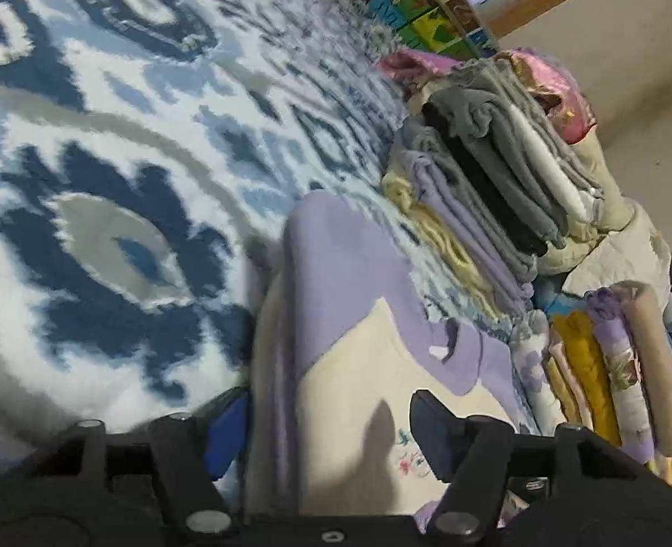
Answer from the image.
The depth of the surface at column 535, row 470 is 86 mm.
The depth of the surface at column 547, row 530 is 50 mm.
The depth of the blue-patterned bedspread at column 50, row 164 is 120 mm.
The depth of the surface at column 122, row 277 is 129 mm.
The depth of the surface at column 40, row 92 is 127 mm.
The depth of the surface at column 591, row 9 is 1309 mm.
